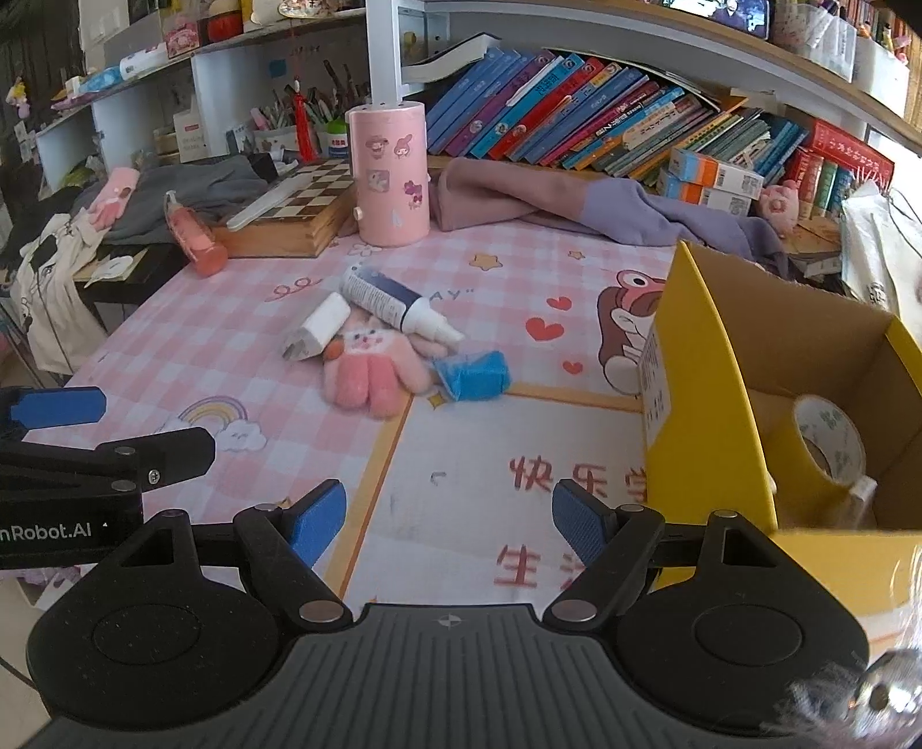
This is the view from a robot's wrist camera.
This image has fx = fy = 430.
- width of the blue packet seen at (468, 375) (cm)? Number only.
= 3.3
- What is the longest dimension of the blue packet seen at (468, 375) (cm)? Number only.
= 4.8
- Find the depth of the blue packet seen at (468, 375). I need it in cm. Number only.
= 29.7
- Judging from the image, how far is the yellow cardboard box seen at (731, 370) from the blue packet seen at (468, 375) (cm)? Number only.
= 17.6
